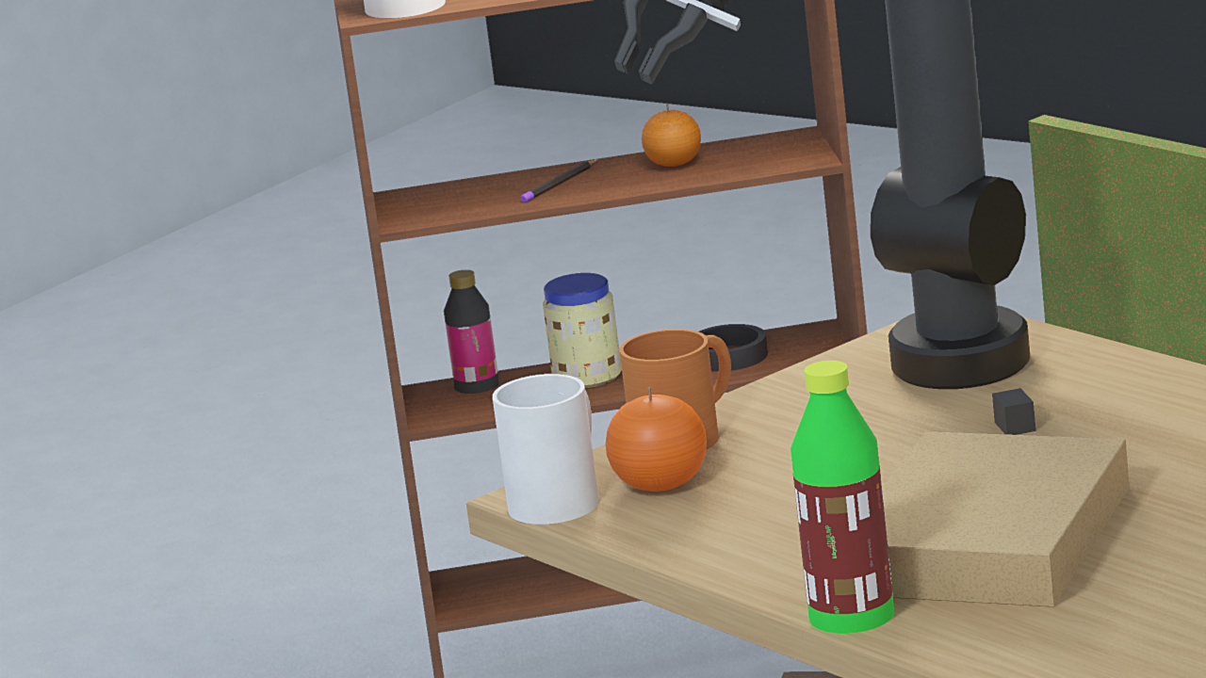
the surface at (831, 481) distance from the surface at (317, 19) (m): 4.4
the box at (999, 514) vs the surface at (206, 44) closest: box at (999, 514)
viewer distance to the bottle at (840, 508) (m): 2.6
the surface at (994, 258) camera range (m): 3.0
